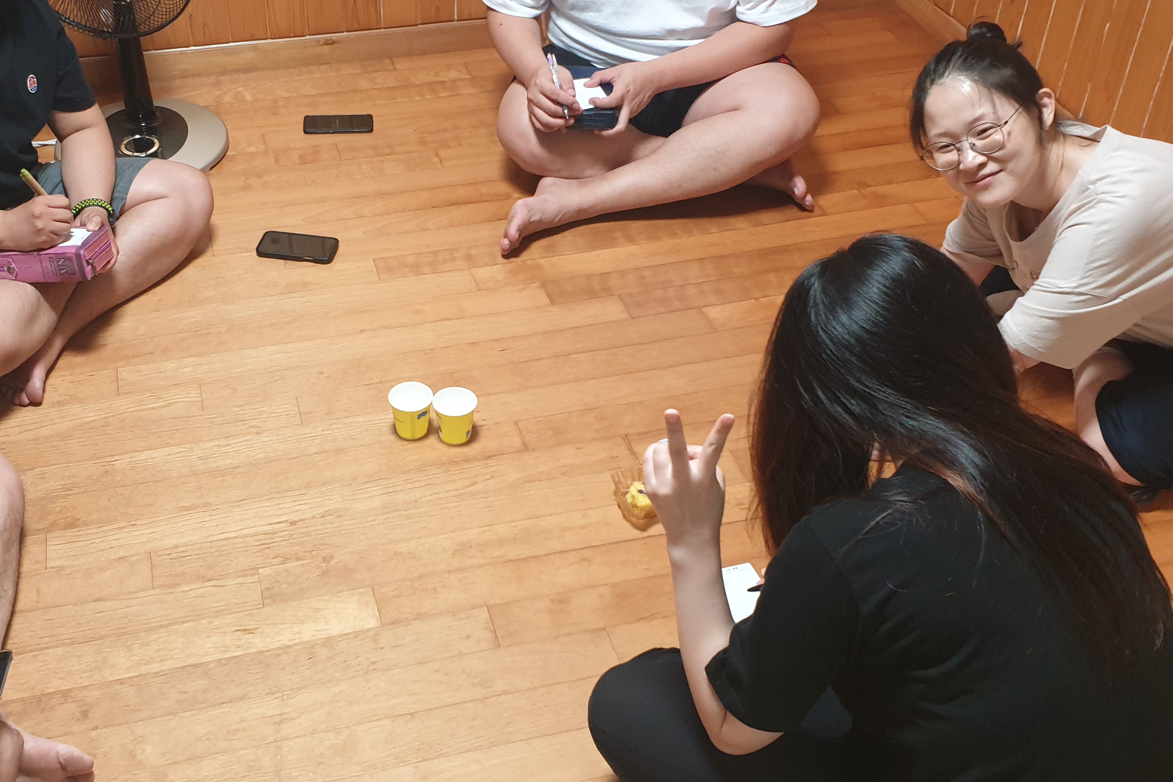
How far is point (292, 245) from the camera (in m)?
2.584
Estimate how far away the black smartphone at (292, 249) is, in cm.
259.0
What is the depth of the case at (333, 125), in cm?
299.9
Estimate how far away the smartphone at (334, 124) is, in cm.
299.9
